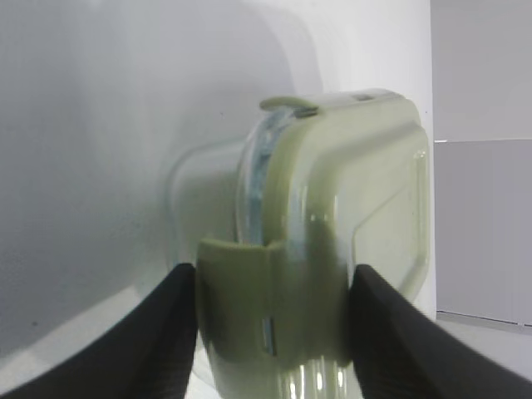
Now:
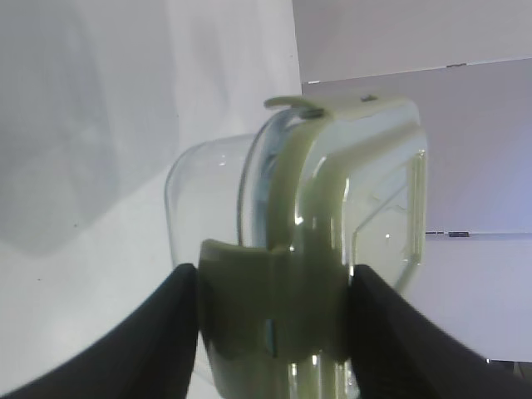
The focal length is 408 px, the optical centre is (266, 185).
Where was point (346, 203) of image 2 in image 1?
moved
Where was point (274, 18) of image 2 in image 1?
[413, 73]
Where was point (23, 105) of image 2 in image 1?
[159, 123]
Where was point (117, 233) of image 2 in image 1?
hidden
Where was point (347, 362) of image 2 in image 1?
moved
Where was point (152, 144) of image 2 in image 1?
hidden
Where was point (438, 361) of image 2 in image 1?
on the gripper
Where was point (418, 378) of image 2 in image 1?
on the gripper
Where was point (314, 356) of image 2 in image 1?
moved
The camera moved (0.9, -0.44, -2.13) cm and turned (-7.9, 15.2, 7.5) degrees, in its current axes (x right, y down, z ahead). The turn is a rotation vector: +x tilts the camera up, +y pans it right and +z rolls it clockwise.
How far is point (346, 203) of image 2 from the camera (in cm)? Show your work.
In image 1: it moved, so can't triangulate
Estimated depth ≈ 10.9 cm
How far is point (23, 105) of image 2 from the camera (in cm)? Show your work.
In image 1: (159, 123)
Lens distortion: small
Corrected for the turn = (159, 123) rotated by (7.9, -15.2, -7.5) degrees = (13, 77)
Shift in y = 77 − 105 = -28 px
Pixels from centre = 77 − 185 = -108 px
Depth = (focal length × move down − pixels from centre × move ahead) / shift = (408 × (-0.44) − (-108) × (-2.13)) / (-28) = (-179.52 − 230.04) / (-28) = -409.56 / (-28) = 14.6 cm
